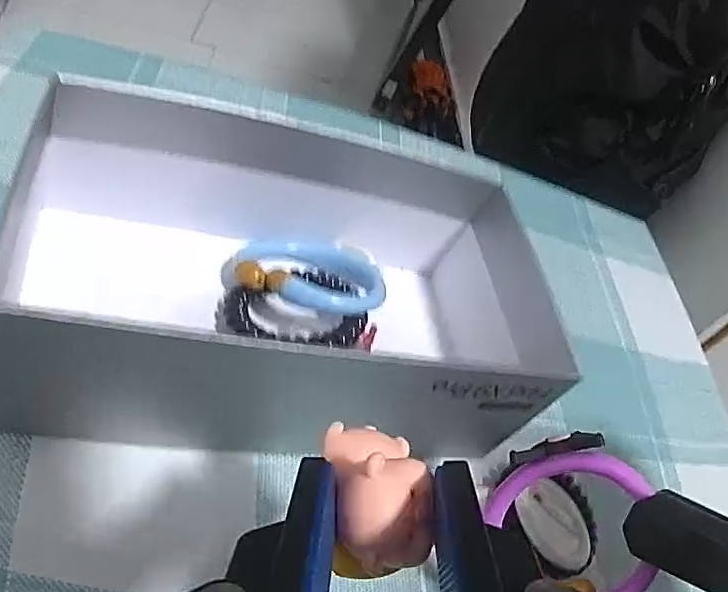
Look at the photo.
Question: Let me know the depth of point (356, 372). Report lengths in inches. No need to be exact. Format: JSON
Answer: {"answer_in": 6}

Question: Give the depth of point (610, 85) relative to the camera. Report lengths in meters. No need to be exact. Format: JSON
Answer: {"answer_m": 0.50}

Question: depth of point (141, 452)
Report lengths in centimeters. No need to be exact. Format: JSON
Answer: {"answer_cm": 18}

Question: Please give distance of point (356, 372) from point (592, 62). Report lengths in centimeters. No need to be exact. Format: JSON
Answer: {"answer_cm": 46}

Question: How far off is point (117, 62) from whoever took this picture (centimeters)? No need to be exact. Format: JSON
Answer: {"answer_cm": 29}

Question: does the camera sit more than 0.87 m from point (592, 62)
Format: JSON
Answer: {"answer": false}

